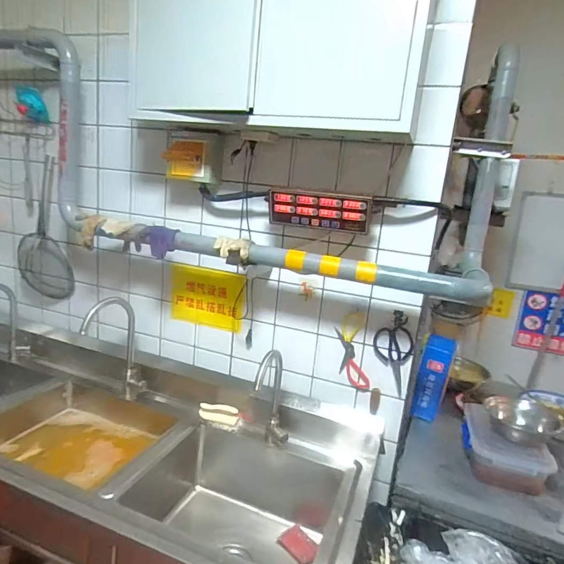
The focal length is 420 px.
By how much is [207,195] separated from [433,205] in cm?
66.1

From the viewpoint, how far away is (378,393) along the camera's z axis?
4.106ft

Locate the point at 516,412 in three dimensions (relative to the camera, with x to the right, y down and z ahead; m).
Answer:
(0.693, 0.386, 1.230)

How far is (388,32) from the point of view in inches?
35.57

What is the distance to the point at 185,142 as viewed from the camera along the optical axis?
4.088ft

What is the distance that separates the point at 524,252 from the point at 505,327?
13.25 inches

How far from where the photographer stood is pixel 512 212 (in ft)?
5.74

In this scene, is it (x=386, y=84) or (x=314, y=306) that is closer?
(x=386, y=84)

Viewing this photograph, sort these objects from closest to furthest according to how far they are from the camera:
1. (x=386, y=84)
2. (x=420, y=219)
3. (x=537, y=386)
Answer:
(x=386, y=84) < (x=420, y=219) < (x=537, y=386)

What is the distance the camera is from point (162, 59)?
1.10 meters

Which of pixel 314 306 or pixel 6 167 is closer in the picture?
pixel 314 306

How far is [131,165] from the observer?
1.44m

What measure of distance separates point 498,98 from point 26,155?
161.5 centimetres

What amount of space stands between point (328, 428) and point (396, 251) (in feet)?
2.14

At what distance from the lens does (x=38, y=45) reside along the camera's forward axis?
51.36 inches

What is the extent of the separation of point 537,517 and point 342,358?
2.055 ft

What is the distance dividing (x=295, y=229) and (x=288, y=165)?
0.619 feet

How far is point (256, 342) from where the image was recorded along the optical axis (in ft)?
4.49

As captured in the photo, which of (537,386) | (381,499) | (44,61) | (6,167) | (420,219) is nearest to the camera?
(420,219)

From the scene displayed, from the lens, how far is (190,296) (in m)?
1.42

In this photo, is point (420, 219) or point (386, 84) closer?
point (386, 84)

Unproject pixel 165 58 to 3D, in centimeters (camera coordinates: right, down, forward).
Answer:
(-30.5, -58.7, 109.4)

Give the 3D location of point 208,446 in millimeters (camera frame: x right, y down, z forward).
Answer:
(-246, 549, 1388)
